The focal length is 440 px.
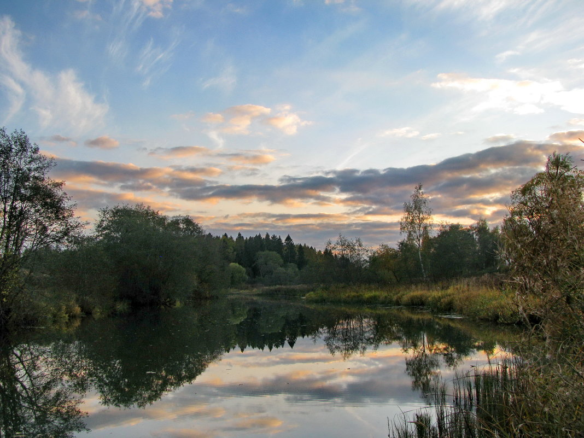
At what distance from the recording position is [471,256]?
133 feet

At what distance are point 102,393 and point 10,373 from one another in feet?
11.8

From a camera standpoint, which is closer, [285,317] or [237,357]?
[237,357]

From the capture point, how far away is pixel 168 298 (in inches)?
1624

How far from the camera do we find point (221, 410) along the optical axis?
7316 mm

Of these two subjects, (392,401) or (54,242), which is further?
(54,242)

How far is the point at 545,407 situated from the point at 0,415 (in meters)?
7.79

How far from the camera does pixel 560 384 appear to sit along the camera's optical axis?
3.97 meters

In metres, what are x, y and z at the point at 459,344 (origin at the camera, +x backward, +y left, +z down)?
(-12.88, -4.86, 3.64)

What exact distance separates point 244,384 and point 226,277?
47.7 m

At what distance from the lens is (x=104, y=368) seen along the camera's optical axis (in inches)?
434

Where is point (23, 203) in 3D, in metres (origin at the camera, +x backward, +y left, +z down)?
(-19.69, 11.91, -0.68)

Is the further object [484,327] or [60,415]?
[484,327]

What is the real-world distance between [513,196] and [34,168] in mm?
20314

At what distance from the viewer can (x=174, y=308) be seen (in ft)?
127

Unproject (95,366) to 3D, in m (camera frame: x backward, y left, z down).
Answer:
(-11.47, 5.07, 3.80)

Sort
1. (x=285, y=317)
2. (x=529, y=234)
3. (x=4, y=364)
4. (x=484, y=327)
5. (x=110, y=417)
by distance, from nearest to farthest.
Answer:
1. (x=529, y=234)
2. (x=110, y=417)
3. (x=4, y=364)
4. (x=484, y=327)
5. (x=285, y=317)

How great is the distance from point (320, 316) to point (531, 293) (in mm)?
22109

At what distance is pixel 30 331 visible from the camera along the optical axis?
20.1 meters

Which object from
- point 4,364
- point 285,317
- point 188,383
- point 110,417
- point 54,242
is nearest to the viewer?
point 110,417

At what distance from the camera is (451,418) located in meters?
5.36

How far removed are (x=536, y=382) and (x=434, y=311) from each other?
2128 cm

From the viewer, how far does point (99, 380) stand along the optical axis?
9852 millimetres
